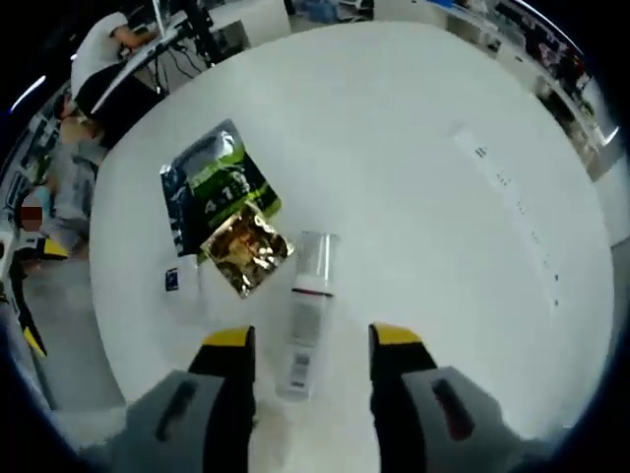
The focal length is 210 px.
### What's the depth of the white table located at (423, 168) in this frame?
17.3 cm

### Let me know the depth of the gold sachet located at (247, 251).
16.7 cm

### In this picture, how far from the camera is the surface at (220, 208)?
18.2 cm

### What distance separates the surface at (247, 322) from the camera?
15.2 cm

### Tell me how far it is between the white table located at (423, 168) and the slim white bottle located at (308, 313).
16.6 cm

### Tell me the distance between the camera and the small dark sachet located at (175, 279).
16.8 cm

